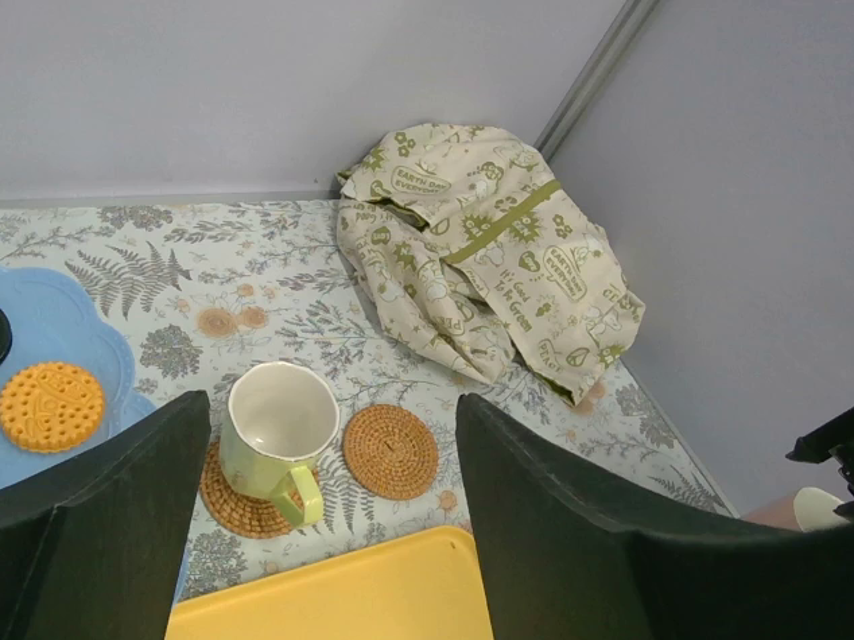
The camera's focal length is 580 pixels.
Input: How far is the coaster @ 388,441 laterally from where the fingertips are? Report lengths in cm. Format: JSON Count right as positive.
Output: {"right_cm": 4.8}
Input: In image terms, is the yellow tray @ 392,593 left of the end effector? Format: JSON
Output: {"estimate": false}
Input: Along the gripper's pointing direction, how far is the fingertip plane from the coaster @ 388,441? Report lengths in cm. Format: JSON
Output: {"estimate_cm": 20.3}
